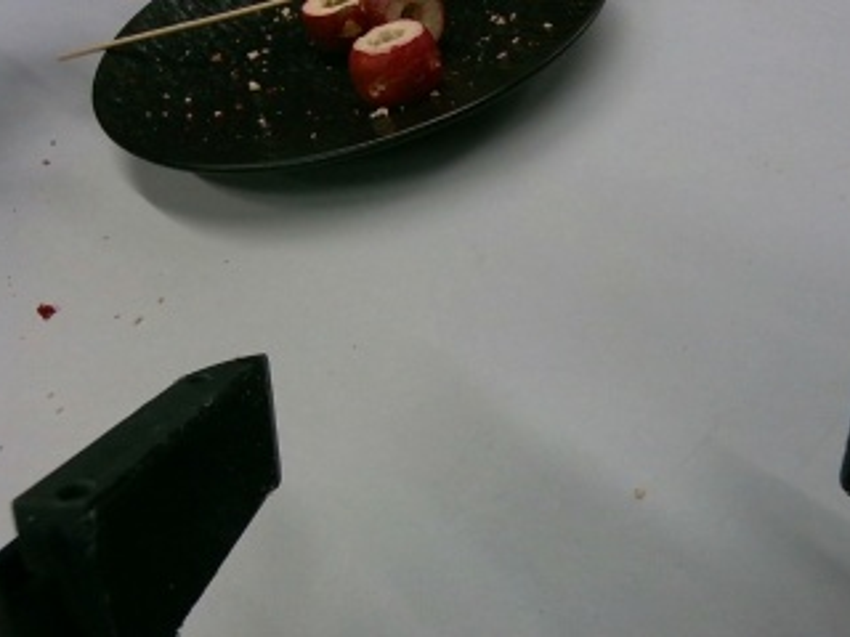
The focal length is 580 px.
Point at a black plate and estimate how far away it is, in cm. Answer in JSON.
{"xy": [224, 99], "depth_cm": 22.2}
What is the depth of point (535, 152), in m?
0.19
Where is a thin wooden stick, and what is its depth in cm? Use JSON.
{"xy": [152, 33], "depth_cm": 24.8}
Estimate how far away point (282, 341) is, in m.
0.16
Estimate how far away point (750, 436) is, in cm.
12.3
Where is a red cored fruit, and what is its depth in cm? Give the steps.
Position in the image: (397, 54)
Opposite edges: (351, 78), (437, 49)
Apparent size = √((437 - 351)² + (78 - 49)²) = 91 px
Real size ≈ 3.0 cm
Distance = focal length · real size / apparent size = 580 · 3.0 / 91 = 19.1 cm
